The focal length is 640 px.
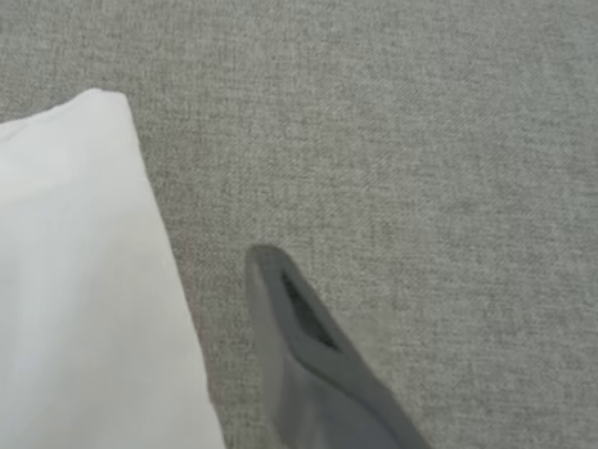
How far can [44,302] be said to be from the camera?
0.422 ft

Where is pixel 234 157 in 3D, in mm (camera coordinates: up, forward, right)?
(16, 156, -16)

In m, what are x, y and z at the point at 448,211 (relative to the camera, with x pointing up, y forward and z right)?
(0.003, 0.167, 0.035)

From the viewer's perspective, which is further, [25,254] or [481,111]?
[481,111]

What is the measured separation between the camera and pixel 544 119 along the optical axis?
190 millimetres

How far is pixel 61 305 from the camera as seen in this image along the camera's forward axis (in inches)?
5.08

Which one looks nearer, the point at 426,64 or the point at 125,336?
the point at 125,336

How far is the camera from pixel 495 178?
0.175m

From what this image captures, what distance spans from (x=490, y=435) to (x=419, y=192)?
5.8cm

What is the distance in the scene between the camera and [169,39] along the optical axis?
0.552 feet

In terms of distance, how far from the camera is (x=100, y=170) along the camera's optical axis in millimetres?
146

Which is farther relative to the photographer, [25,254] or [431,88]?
[431,88]

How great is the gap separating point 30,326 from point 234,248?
0.049 metres

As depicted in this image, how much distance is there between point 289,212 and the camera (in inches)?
6.05

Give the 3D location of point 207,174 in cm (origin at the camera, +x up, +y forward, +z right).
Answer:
(1.2, 15.2, -2.2)

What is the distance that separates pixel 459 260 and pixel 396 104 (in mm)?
45

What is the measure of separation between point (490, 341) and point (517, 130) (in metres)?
0.061

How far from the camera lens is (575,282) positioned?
0.168m

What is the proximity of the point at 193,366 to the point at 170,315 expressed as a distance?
0.012 metres

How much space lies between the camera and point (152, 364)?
12.8 cm

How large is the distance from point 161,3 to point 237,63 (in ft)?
0.093
